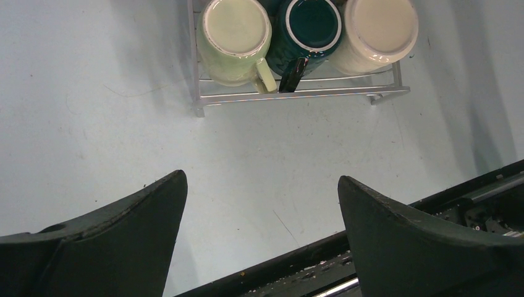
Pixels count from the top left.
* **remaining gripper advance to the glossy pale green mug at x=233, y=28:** 202 mm
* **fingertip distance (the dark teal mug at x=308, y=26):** 231 mm
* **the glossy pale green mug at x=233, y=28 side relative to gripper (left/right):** left
